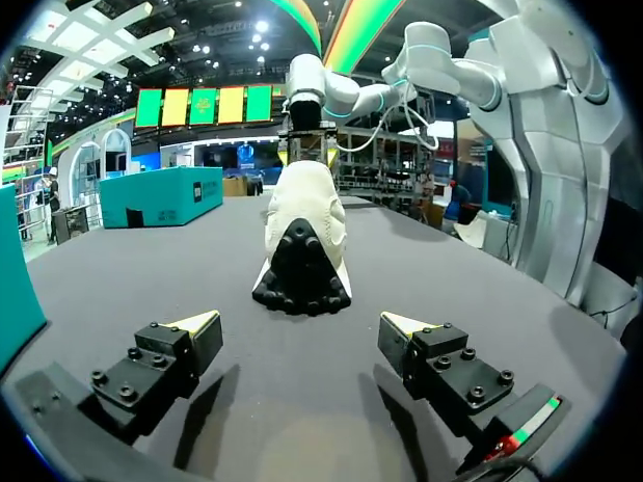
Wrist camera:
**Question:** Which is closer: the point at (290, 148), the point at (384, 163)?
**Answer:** the point at (290, 148)

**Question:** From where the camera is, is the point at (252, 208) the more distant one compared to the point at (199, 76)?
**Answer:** no

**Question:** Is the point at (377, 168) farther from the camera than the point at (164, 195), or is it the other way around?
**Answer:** the point at (377, 168)

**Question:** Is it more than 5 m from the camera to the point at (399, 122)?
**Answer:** no

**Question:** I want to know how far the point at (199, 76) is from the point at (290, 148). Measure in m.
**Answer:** 6.33 m

